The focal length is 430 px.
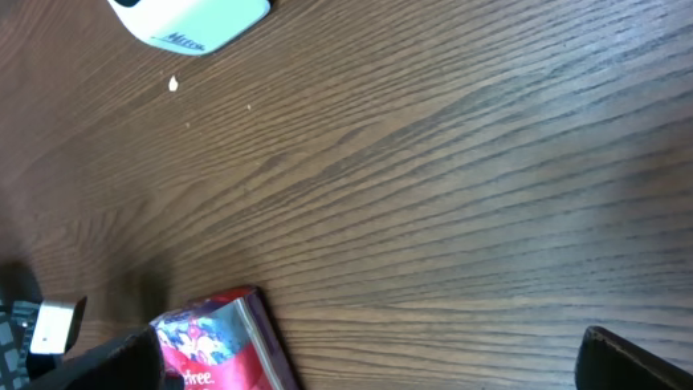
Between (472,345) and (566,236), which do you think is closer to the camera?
(566,236)

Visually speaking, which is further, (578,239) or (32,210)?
(32,210)

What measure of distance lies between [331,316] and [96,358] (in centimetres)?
25.5

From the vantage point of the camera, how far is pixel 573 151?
0.692 feet

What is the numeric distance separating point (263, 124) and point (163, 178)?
0.14 metres

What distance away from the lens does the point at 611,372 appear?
80 millimetres

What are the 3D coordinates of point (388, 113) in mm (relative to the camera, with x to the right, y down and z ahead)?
(27, -50, 264)

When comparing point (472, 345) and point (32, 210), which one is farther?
point (32, 210)

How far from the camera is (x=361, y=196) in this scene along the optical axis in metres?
0.29

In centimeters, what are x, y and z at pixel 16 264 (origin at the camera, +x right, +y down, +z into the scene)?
(-48.2, 10.2, 64.9)

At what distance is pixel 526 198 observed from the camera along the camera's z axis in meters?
0.23

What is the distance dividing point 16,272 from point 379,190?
0.61 metres

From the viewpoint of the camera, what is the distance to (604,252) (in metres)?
0.21

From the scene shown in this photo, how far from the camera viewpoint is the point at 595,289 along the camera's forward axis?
0.22m

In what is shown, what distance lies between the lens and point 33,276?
62.4 centimetres

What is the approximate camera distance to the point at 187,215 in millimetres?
398

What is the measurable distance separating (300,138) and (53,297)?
499 mm

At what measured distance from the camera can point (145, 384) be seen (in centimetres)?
9.1

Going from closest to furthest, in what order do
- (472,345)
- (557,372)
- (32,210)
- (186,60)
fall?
(557,372)
(472,345)
(186,60)
(32,210)

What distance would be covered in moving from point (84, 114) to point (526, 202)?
1.476 ft

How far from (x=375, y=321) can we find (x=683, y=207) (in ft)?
0.64

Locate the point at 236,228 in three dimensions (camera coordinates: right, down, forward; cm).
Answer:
(-9.1, 2.8, 36.4)

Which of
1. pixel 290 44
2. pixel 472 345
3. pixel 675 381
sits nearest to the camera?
pixel 675 381
